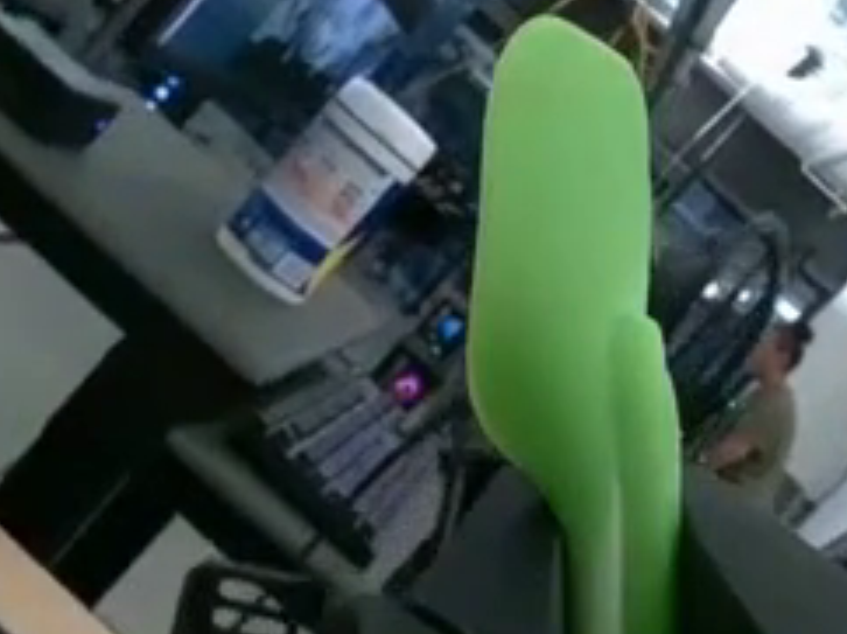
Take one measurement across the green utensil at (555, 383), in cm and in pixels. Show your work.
Actual size ≈ 1.6 cm
Edges: (473, 392), (661, 372)
Apparent size = √((661 - 473)² + (392 - 372)²) = 189 px
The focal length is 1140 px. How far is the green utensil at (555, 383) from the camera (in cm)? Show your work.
Depth = focal length × actual size / apparent size = 1140 × 1.6 / 189 = 9.7 cm
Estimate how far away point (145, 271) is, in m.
0.888
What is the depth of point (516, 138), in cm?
10.0
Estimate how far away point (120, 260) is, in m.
0.879
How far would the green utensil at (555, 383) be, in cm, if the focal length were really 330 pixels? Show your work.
Depth = focal length × actual size / apparent size = 330 × 1.6 / 189 = 2.8 cm
